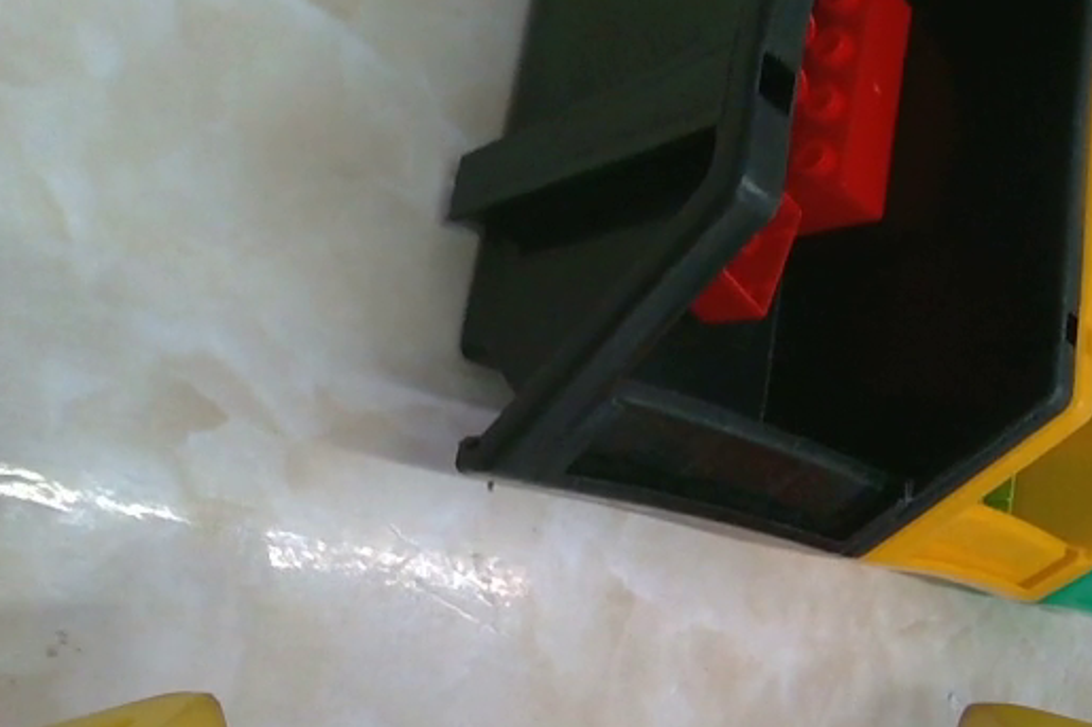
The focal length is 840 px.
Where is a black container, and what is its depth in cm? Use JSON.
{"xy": [910, 355], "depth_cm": 19.9}
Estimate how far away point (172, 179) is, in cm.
13.6
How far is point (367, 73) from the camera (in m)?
0.158
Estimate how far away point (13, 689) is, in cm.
12.1
